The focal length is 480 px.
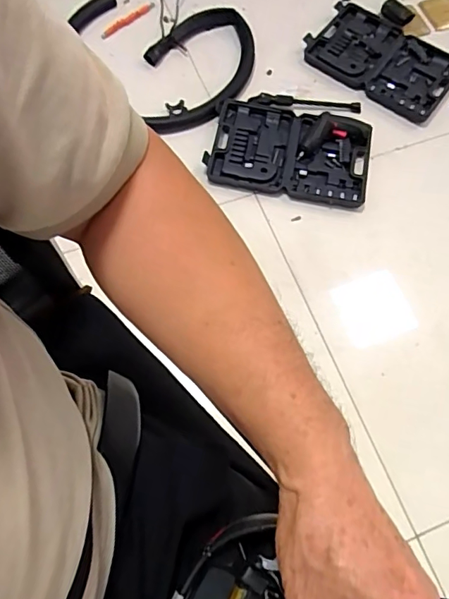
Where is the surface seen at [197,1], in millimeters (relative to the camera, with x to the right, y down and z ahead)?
(-77, -860, 1403)

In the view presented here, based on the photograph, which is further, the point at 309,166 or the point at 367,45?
the point at 367,45

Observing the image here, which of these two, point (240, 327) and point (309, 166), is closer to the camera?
point (240, 327)

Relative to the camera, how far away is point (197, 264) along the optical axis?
0.286 metres

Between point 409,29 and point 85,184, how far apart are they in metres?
1.390

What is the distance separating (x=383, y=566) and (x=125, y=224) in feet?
0.758

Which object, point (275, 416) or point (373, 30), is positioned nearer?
point (275, 416)

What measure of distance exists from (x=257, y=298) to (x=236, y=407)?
2.60 inches

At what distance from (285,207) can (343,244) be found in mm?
162

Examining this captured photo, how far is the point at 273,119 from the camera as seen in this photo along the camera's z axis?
1.233 metres

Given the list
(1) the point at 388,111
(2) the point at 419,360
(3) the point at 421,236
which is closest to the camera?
(2) the point at 419,360

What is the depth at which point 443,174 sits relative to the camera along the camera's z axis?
1187mm

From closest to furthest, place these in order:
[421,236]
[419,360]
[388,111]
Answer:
1. [419,360]
2. [421,236]
3. [388,111]

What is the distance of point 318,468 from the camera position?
26.3 cm

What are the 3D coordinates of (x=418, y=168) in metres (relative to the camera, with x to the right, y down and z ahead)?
(0.479, -0.322, 1.195)

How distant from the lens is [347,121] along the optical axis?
3.965 ft

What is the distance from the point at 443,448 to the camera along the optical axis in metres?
0.946

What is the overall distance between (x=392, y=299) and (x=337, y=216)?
238mm

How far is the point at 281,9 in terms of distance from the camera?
54.33 inches

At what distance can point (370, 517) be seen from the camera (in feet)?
0.852

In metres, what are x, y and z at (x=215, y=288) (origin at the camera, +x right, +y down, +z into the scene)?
(-0.005, -0.006, 0.284)

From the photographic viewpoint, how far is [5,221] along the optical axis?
0.882 feet

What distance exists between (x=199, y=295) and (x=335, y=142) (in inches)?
40.37
